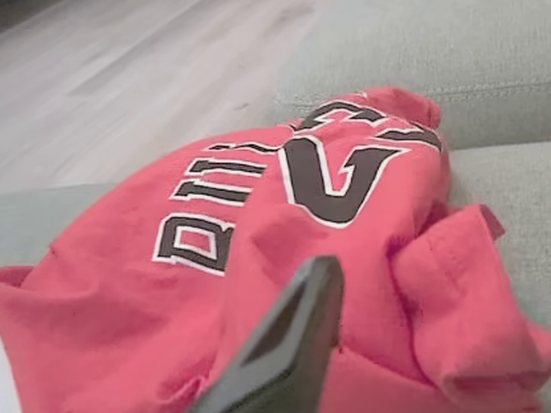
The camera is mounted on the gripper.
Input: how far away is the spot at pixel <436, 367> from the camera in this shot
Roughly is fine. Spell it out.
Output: sixteen centimetres
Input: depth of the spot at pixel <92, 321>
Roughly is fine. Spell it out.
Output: twenty-six centimetres
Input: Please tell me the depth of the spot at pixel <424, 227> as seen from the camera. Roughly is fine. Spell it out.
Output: twenty-one centimetres
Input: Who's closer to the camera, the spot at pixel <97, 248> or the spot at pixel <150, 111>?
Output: the spot at pixel <97, 248>
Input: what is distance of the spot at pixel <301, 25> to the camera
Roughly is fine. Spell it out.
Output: one hundred ninety-six centimetres
